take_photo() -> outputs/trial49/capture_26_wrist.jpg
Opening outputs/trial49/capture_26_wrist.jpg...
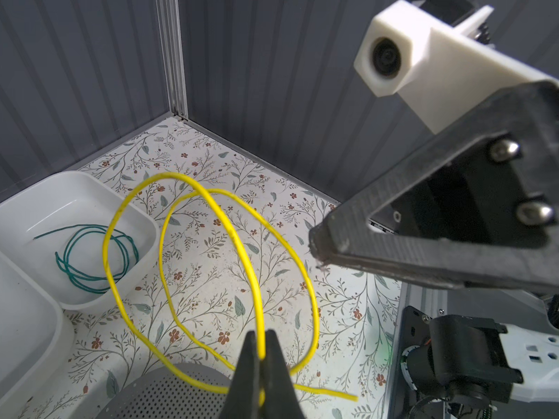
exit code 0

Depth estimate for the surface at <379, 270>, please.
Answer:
93 mm
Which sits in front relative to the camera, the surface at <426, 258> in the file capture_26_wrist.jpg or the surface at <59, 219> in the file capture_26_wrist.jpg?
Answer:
the surface at <426, 258> in the file capture_26_wrist.jpg
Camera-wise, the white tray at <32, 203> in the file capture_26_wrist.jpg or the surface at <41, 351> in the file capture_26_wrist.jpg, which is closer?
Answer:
the surface at <41, 351> in the file capture_26_wrist.jpg
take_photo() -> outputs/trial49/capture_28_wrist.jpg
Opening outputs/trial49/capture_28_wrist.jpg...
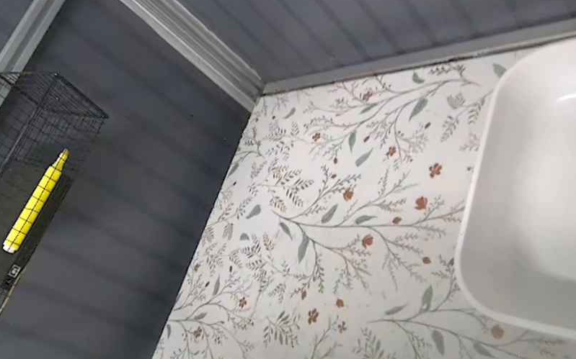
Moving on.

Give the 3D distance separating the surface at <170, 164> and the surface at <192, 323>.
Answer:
257 mm
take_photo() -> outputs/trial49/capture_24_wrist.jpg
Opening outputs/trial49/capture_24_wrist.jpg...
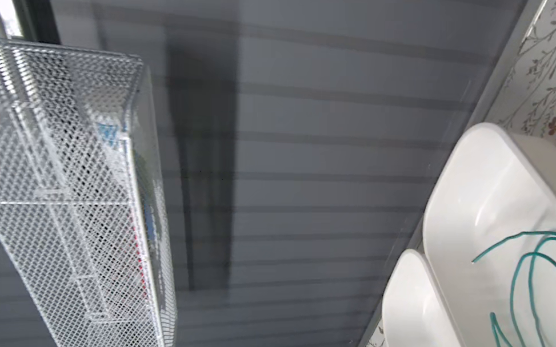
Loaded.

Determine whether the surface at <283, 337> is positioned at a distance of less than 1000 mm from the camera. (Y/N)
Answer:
Y
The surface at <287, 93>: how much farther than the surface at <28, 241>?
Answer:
82 mm
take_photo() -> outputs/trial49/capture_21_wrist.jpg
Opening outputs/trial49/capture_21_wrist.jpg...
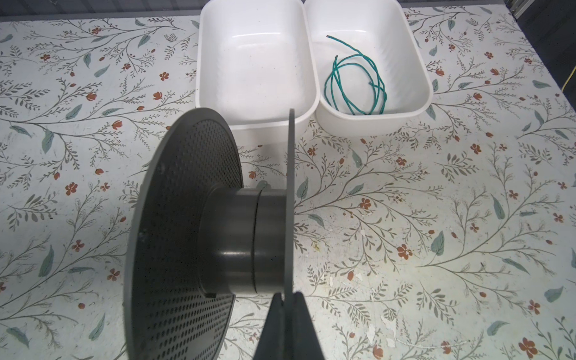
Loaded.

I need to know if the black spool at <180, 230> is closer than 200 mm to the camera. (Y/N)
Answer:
Y
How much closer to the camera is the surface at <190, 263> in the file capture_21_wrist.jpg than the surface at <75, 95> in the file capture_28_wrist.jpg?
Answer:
591 mm
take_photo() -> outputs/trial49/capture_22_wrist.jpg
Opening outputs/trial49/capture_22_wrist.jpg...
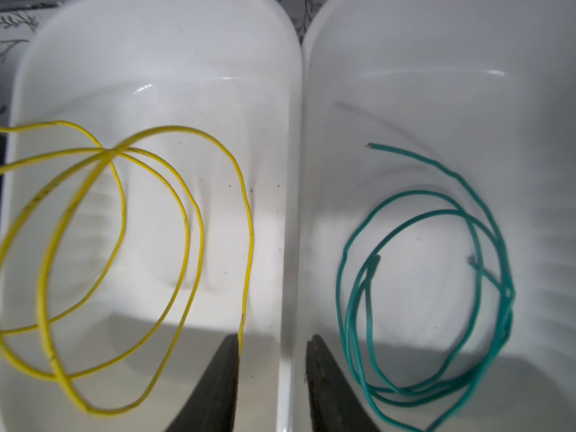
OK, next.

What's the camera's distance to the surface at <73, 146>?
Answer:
153 mm
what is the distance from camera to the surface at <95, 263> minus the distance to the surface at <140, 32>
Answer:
34 mm
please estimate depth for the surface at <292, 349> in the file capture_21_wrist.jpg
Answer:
69 mm
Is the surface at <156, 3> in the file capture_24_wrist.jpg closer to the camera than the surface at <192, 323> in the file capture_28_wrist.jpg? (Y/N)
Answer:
Y
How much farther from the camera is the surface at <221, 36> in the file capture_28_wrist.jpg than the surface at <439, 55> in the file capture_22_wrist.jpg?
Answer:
691 mm
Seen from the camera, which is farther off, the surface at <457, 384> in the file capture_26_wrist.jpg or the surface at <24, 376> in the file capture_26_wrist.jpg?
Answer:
the surface at <457, 384> in the file capture_26_wrist.jpg
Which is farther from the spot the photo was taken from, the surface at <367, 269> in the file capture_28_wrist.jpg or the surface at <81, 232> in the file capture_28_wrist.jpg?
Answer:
the surface at <81, 232> in the file capture_28_wrist.jpg
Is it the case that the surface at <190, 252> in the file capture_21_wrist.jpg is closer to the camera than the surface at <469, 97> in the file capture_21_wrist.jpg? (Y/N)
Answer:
Y
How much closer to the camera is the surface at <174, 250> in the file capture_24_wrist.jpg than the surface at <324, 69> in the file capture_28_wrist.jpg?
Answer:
264 mm
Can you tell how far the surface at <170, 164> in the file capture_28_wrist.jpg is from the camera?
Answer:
827 mm
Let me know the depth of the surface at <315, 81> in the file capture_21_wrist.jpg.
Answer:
288 mm
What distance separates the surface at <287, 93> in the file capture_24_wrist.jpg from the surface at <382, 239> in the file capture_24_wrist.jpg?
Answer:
298 mm
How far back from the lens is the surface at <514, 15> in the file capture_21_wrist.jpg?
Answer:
508 mm
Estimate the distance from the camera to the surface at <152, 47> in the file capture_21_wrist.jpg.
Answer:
392 mm
